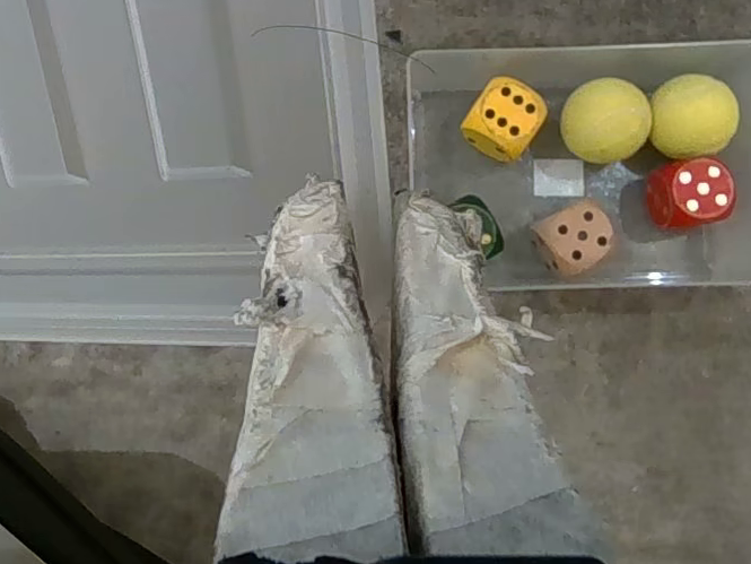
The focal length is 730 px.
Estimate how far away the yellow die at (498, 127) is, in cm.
55.4
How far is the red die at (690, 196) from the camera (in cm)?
57.3
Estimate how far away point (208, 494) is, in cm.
62.0
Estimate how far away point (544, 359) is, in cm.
60.8
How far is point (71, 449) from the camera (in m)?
0.63
